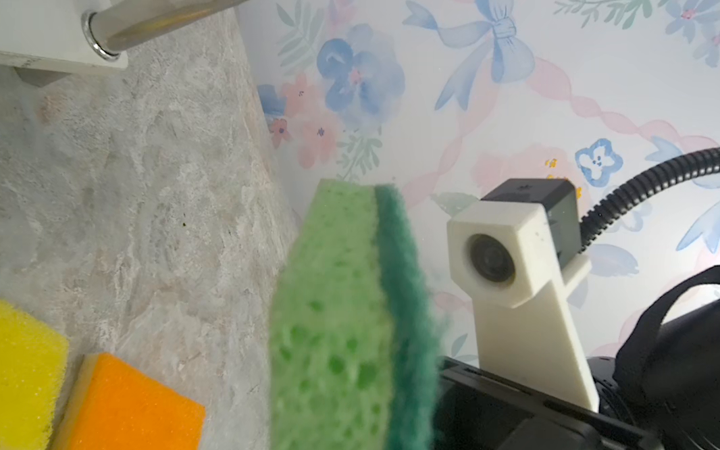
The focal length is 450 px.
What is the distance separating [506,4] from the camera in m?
0.661

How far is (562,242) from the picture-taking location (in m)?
0.174

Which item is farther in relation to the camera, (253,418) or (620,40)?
(620,40)

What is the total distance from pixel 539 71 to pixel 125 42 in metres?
0.561

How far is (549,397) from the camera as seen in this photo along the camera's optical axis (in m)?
0.185

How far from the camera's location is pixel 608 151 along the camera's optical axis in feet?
2.163

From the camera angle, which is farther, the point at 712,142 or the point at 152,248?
the point at 712,142

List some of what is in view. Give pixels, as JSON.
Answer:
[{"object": "green sponge", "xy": [336, 375]}]

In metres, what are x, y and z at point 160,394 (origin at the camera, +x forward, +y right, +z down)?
(0.348, -0.154, 0.122)

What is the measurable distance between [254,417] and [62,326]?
0.243m

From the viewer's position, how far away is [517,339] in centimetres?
19.0

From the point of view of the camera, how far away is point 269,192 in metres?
0.649

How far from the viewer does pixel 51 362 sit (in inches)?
10.52

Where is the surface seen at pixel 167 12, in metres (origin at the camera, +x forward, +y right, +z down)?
(0.288, -0.123, -0.126)

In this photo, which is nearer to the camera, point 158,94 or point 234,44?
point 158,94

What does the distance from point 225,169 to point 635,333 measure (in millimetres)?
454

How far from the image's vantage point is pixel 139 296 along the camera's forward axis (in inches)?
14.78
